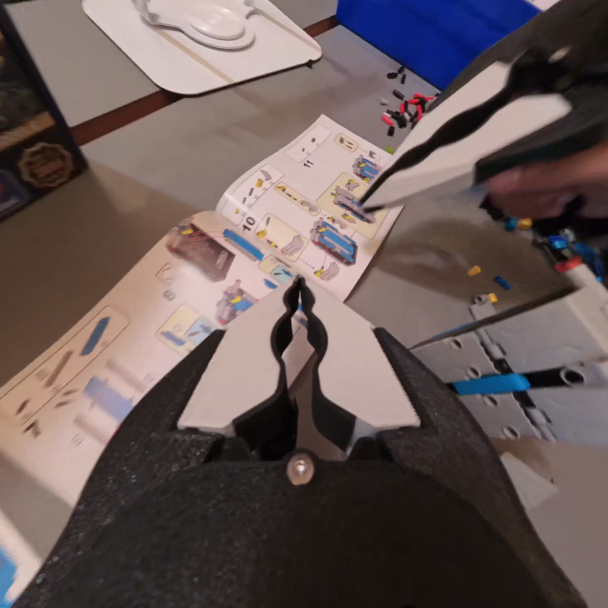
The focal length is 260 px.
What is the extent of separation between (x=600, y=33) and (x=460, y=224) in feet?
0.531

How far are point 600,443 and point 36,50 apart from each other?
46.8cm

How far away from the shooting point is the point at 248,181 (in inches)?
8.22

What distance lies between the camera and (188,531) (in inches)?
1.70

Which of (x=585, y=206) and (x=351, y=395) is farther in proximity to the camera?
(x=585, y=206)

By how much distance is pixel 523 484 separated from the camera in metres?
0.170

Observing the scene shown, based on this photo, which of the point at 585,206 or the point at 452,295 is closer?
the point at 585,206

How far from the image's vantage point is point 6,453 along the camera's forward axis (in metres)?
0.127

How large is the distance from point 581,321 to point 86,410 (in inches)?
9.12

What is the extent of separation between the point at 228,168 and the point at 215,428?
0.229 metres

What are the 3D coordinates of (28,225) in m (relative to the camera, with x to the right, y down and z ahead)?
(-0.184, -0.052, 0.171)

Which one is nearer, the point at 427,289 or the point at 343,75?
the point at 427,289

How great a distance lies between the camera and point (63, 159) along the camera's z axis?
0.176m

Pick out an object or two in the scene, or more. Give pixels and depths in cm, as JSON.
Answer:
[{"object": "dark box", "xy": [29, 138], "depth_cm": 15.3}, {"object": "grey table", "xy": [138, 204], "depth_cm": 19.5}, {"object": "open instruction booklet", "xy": [296, 210], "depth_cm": 20.9}, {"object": "white tray", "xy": [184, 42], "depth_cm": 27.3}, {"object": "grey plate", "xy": [534, 348], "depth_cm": 10.8}]

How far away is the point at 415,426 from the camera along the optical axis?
0.210ft

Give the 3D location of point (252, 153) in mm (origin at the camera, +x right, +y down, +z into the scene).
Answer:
(-49, -142, 242)

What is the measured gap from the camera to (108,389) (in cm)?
14.4

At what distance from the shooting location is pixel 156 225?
19.2cm
